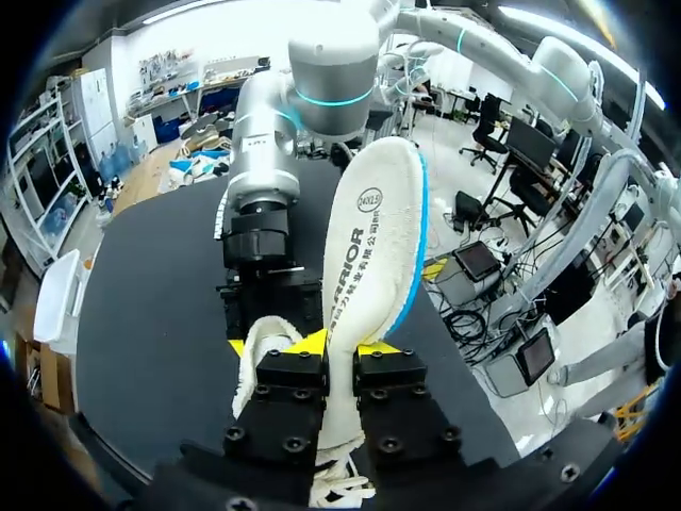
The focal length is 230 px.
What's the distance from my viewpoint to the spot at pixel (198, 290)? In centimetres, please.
Roughly 30.0 cm.

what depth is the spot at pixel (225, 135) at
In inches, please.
Roughly 38.5 in.

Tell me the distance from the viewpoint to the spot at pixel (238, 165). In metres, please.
Roughly 0.234 m.

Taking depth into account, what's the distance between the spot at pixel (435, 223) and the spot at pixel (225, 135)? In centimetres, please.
Roughly 164.1 cm.

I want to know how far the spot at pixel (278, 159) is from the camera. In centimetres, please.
Roughly 24.4 cm.

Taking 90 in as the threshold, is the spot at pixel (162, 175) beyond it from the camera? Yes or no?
No.

